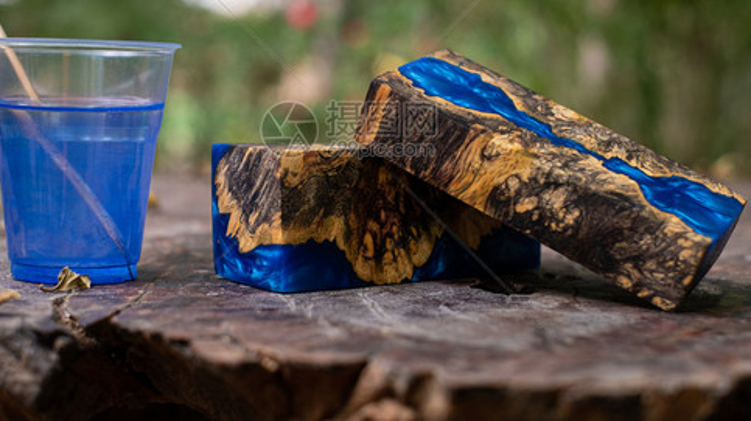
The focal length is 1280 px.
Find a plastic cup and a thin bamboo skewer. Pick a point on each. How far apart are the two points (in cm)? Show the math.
Plastic cup: at (75, 149), depth ≈ 48.6 cm
Thin bamboo skewer: at (20, 76), depth ≈ 48.6 cm
Difference across the image ≈ 3.5 cm
Depth difference = 48.6 − 48.6 = 0.0 cm
Straight-line distance = √(difference across the image² + depth difference²) = √(3.5² + 0.0²) = 3.5 cm
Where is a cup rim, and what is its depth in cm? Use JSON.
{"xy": [80, 44], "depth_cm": 48.5}
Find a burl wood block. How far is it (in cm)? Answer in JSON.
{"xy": [552, 173], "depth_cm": 47.3}
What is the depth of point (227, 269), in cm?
51.2
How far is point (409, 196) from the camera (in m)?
0.52
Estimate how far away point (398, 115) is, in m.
0.49
